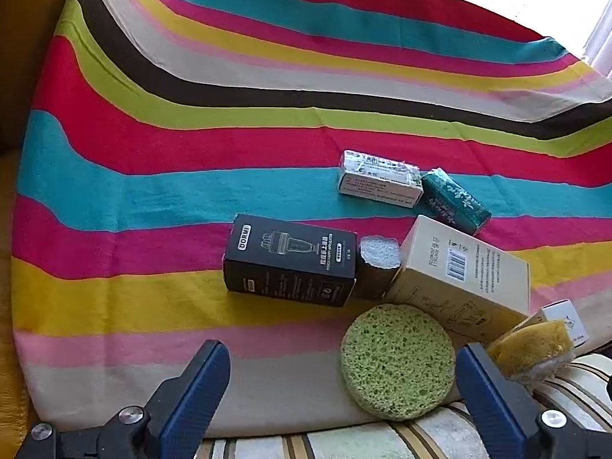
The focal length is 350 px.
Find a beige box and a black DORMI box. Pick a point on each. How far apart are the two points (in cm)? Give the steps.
Beige box: pixel (474, 287), depth ≈ 21.3 cm
Black DORMI box: pixel (279, 259), depth ≈ 20.9 cm
Offset across the image ≈ 12.5 cm
Depth offset = 21.3 - 20.9 = 0.4 cm
Total distance = √(offset across the image² + depth offset²) = √(12.5² + 0.4²) = 12.5 cm
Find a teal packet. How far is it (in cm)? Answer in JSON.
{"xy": [446, 198], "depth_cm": 29.8}
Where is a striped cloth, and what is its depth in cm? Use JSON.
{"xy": [200, 93], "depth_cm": 34.9}
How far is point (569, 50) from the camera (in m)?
0.549
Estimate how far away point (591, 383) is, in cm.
20.0
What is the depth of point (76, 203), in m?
0.216
